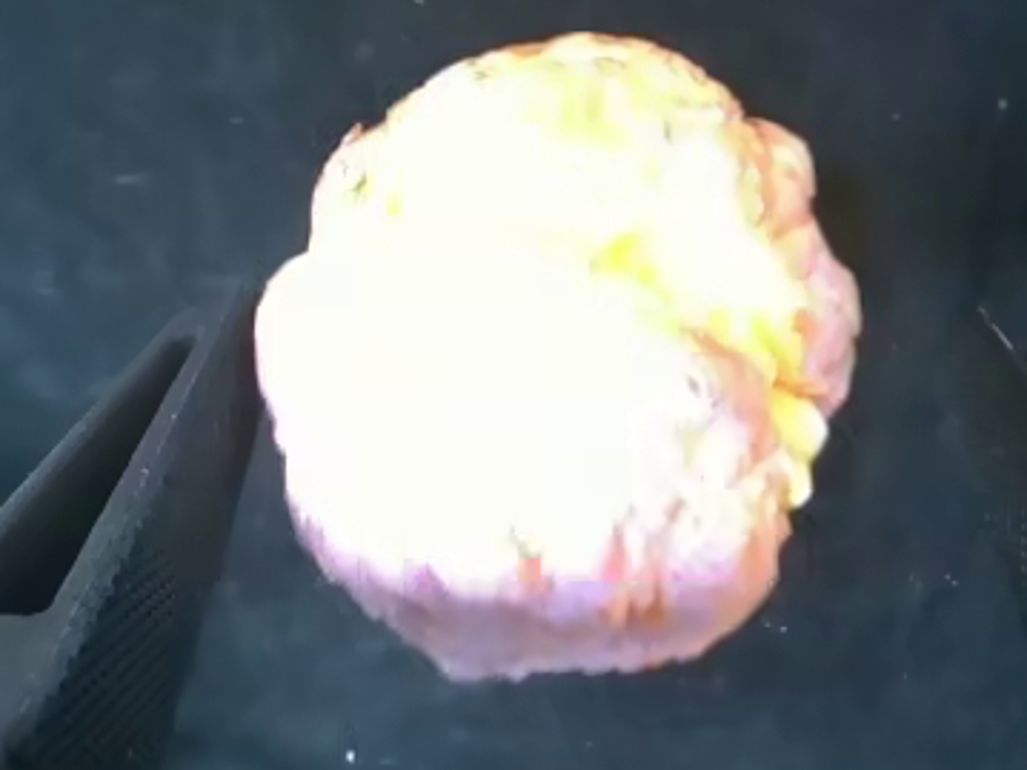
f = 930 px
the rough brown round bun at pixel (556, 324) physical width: 7 centimetres
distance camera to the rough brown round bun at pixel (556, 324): 9 centimetres
